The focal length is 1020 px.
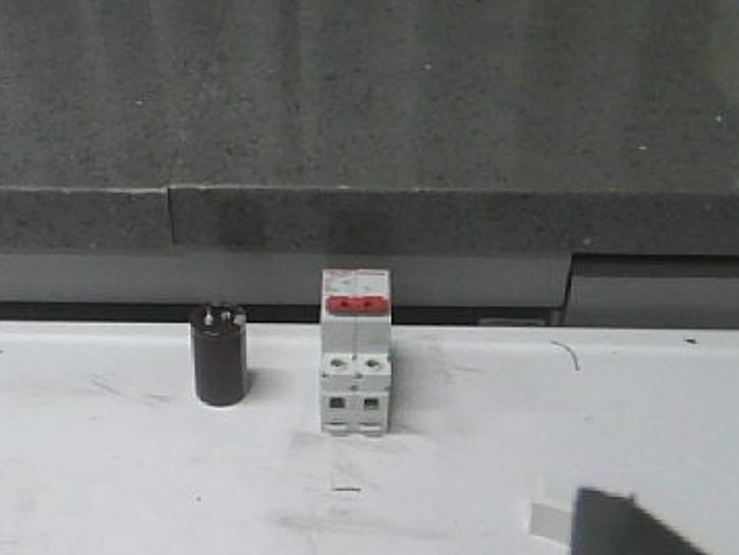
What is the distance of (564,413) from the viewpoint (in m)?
0.551

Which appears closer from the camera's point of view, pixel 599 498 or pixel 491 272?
pixel 599 498

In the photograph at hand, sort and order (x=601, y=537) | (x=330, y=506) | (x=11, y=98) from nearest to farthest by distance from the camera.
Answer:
1. (x=601, y=537)
2. (x=330, y=506)
3. (x=11, y=98)

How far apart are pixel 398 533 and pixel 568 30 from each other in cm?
40.2

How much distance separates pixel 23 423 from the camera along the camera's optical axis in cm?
52.9

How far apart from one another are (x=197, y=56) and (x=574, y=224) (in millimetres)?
288

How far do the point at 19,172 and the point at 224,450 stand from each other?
19.6cm

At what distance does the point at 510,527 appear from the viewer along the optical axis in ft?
1.591

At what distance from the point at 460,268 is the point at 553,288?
56mm

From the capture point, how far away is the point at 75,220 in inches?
21.96

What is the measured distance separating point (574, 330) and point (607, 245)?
0.063m

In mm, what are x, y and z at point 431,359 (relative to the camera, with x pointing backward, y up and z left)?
(-583, -46, -35)

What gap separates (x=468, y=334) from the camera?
23.76 inches

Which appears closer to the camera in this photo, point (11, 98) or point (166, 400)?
point (166, 400)

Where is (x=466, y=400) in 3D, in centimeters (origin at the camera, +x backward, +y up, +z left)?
(-55.6, -6.7, -5.2)

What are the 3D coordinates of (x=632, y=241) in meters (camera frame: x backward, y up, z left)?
(-0.568, 0.019, -0.140)

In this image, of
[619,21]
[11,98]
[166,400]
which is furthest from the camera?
[619,21]

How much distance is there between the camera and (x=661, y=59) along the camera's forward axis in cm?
68.6

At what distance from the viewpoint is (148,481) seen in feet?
1.638

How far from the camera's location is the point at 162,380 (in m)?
0.561

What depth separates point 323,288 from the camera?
518 mm

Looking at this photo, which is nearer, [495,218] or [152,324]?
[495,218]
